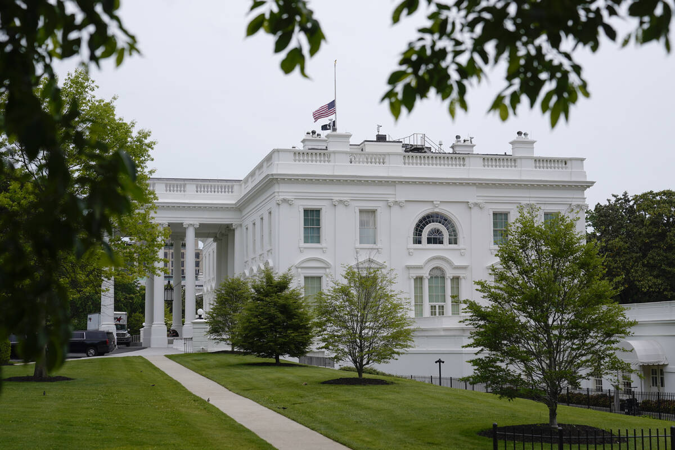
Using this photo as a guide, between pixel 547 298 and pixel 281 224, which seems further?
pixel 281 224

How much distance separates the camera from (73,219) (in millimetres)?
4547

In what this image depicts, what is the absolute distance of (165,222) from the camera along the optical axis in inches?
2254

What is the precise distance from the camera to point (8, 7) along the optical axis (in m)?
4.75

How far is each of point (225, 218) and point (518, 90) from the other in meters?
53.3

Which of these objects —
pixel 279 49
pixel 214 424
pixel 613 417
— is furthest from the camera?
pixel 613 417

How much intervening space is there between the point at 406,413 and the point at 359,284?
424 inches

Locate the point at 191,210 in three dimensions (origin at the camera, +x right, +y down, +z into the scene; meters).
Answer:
(-10.48, -1.07, 57.78)

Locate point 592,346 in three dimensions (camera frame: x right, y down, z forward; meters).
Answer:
(5.89, 2.80, 18.58)

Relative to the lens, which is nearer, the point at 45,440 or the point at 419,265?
the point at 45,440

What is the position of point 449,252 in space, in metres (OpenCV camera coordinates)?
(6.91, 1.72, 49.59)

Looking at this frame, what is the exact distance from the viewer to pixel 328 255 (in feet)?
156

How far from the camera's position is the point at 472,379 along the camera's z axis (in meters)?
18.7

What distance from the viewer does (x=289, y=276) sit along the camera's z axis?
38188 millimetres

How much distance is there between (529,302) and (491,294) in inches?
37.8

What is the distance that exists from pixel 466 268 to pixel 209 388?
26.1m

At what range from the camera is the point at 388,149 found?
5309 centimetres

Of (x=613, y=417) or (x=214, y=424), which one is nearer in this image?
(x=214, y=424)

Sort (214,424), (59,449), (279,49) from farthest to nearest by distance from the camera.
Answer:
1. (214,424)
2. (59,449)
3. (279,49)

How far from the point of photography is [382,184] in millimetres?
49062

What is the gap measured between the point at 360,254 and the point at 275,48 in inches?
1675

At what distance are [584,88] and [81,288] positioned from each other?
24.6 m

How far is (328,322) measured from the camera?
3025cm
